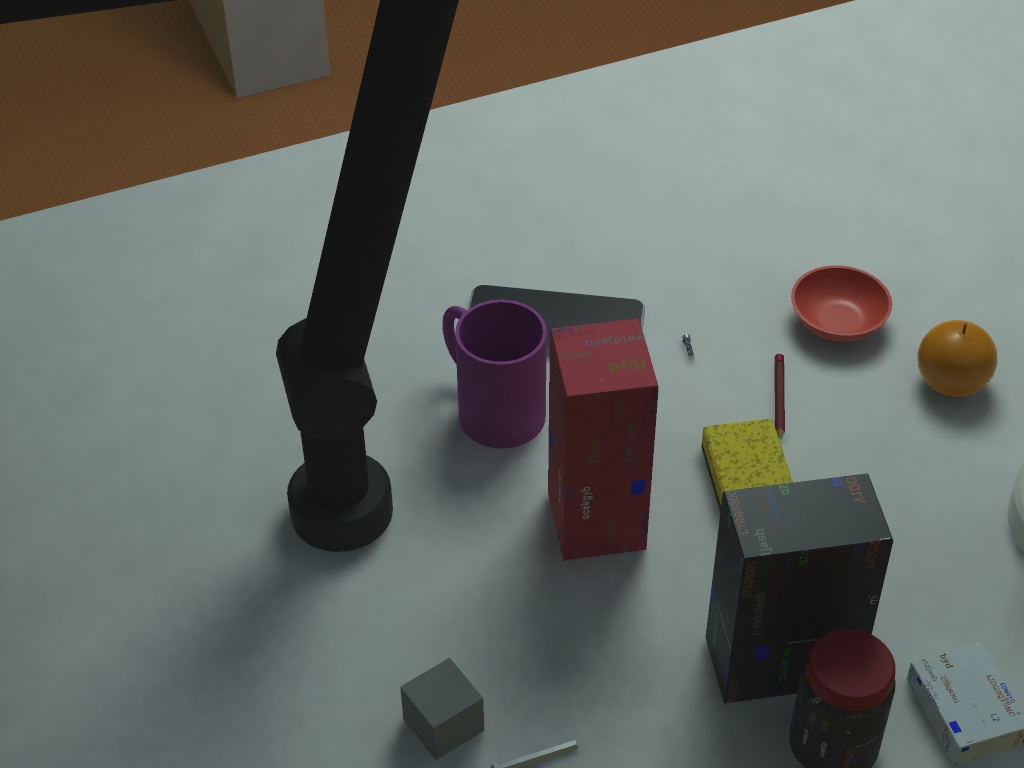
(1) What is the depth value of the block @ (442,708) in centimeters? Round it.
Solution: 129 centimeters
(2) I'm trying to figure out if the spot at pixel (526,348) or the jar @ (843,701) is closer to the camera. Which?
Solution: the jar @ (843,701)
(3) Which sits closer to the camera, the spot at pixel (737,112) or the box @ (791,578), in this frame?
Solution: the box @ (791,578)
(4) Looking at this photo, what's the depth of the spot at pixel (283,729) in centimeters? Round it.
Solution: 133 centimeters
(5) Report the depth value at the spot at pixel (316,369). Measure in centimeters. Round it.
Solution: 131 centimeters
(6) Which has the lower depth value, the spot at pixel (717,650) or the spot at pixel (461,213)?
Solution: the spot at pixel (717,650)
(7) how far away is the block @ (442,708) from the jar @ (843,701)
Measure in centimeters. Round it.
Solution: 28 centimeters
